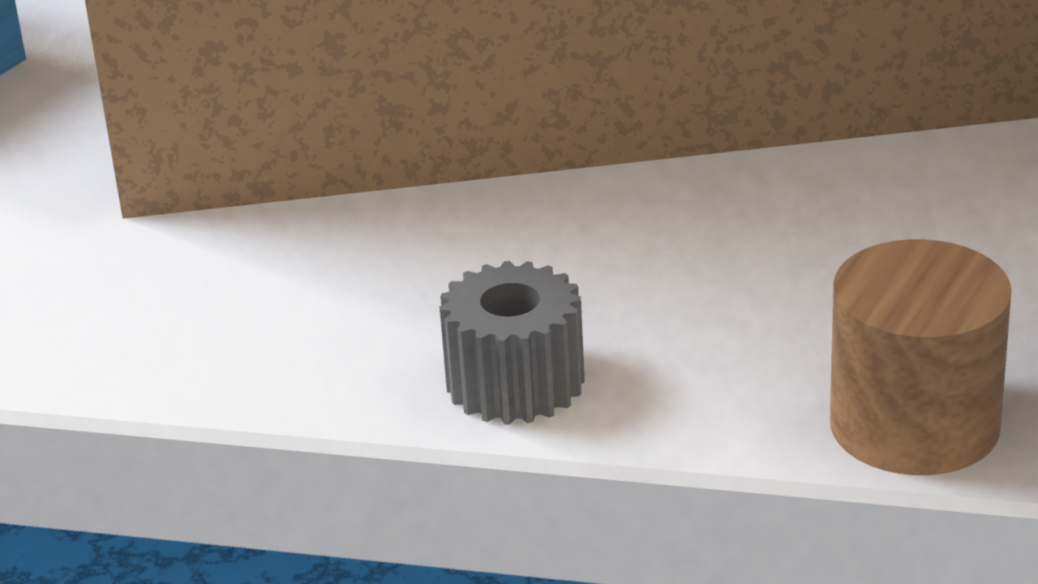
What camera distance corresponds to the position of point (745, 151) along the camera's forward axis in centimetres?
53.9

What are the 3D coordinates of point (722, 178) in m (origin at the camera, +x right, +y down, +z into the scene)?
(0.046, -0.025, 0.529)

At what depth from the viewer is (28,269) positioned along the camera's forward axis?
513 mm

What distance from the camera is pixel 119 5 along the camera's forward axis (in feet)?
1.64

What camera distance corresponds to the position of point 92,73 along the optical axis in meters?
0.59

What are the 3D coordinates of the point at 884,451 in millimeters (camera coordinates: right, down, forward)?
(68, 30, 437)

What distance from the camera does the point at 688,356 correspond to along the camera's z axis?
1.552ft

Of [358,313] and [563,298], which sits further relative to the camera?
[358,313]

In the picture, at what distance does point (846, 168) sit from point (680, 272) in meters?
0.06

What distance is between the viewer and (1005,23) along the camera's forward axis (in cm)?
52.9

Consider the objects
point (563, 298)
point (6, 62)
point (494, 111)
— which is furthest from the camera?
point (6, 62)

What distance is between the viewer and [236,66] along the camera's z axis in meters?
0.51

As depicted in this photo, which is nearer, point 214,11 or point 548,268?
point 548,268

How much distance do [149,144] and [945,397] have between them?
0.19 meters

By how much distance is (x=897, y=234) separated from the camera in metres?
0.51

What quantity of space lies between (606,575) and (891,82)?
0.474 feet

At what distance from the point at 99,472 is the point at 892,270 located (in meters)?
0.16
